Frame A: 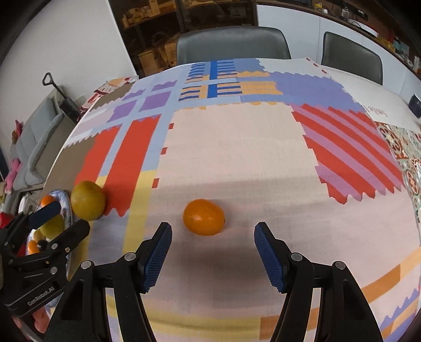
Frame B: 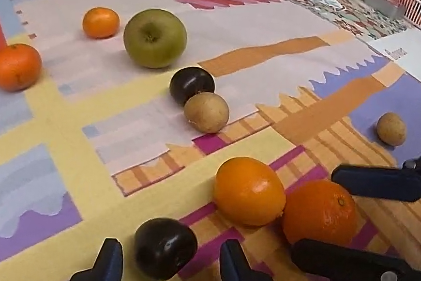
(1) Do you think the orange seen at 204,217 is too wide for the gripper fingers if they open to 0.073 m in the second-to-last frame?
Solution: No
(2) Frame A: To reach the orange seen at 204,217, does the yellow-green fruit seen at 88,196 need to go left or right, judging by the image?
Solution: right
